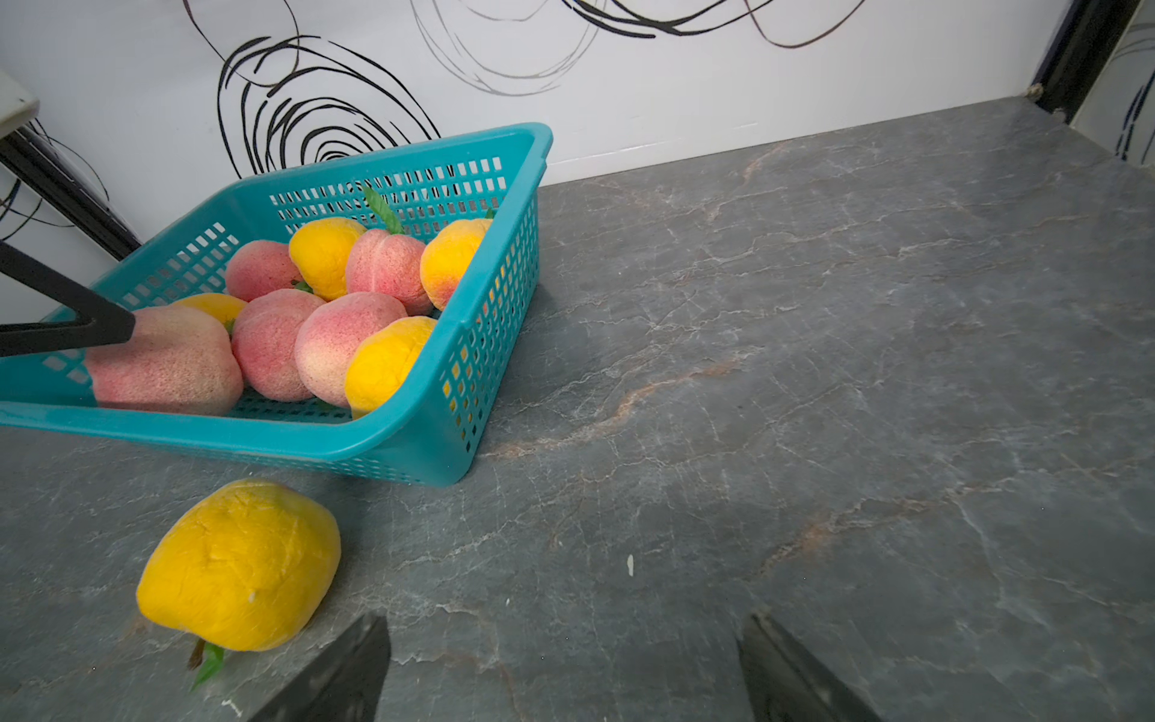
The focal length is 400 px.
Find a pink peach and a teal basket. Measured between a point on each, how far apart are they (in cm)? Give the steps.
Pink peach: at (266, 327), depth ≈ 28.6 cm
Teal basket: at (443, 182), depth ≈ 33.8 cm
Gap across the image ≈ 16.0 cm
Depth gap = 33.8 - 28.6 = 5.2 cm
Straight-line distance = √(gap across the image² + depth gap²) = √(16.0² + 5.2²) = 16.8 cm
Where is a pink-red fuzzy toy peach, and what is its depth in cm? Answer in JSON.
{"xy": [331, 337], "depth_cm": 25.2}
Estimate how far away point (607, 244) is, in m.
0.369
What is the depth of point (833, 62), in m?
0.395
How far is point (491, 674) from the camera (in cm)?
18.1
